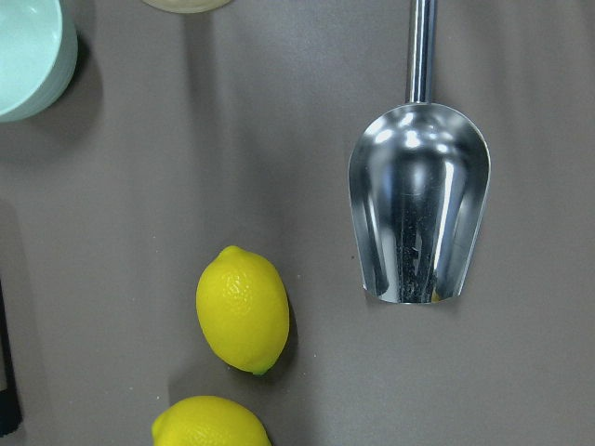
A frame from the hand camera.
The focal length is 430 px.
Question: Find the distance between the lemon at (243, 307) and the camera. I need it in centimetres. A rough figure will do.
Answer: approx. 29 cm

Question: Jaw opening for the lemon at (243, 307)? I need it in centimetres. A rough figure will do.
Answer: approx. 7 cm

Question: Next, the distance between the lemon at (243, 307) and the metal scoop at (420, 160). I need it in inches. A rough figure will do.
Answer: approx. 6 in

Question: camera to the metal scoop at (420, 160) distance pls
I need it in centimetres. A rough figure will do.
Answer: approx. 30 cm

